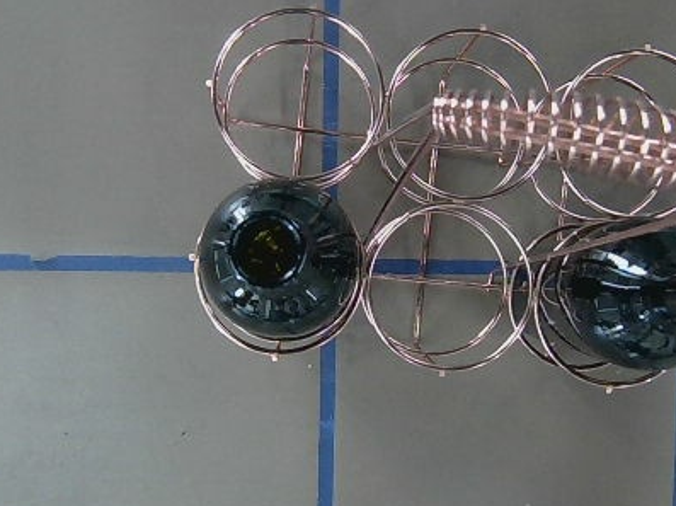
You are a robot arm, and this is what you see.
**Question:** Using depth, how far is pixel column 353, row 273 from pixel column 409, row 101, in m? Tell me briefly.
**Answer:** It comes to 0.189 metres.

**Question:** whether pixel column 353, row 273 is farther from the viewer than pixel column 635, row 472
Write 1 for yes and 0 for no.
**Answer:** 0

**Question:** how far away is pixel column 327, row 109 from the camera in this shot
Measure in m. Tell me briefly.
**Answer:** Its depth is about 0.512 metres.

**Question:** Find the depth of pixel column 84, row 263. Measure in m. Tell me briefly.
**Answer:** The depth is 0.510 metres.

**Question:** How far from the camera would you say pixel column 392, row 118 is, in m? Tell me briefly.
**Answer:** Somewhere near 0.513 metres.

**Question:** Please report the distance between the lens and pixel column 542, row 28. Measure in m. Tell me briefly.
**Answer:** The camera is 0.514 metres from pixel column 542, row 28.

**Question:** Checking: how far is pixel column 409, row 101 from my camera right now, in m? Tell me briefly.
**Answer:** 0.513 metres or so.

